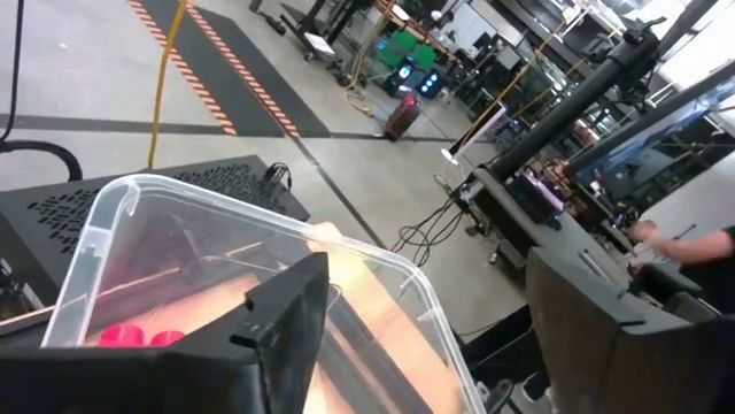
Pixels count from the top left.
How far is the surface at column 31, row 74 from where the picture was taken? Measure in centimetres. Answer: approx. 148.3 centimeters
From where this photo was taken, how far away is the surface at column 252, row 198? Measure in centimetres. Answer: approx. 90.7 centimeters
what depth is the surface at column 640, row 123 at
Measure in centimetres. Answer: approx. 63.3 centimeters
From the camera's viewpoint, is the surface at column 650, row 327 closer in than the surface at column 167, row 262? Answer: yes
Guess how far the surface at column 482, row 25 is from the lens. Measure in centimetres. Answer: approx. 408.5 centimeters
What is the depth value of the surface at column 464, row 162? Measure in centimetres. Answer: approx. 419.7 centimeters
